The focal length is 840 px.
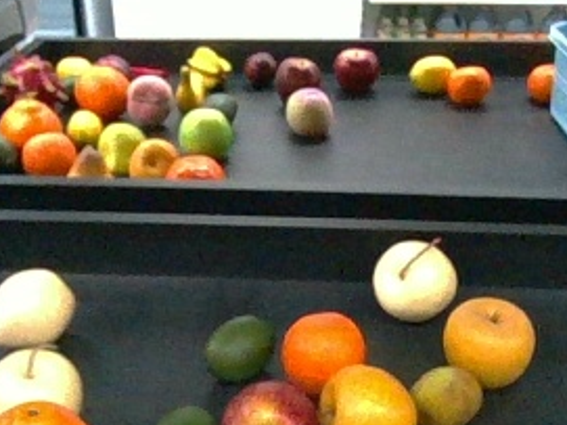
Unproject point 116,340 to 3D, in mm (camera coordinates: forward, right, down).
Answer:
(869, -177, 135)

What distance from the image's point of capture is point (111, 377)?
2.649 ft

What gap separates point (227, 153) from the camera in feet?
4.36

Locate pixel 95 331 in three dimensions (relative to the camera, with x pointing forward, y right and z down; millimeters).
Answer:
(882, -202, 128)

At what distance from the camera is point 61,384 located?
0.71 m

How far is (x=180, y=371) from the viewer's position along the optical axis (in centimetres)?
82.0

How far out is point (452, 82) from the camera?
5.116 feet

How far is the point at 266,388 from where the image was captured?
703 millimetres

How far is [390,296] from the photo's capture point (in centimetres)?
89.8

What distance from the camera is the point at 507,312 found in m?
0.81

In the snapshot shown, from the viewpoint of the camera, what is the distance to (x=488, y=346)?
779 mm
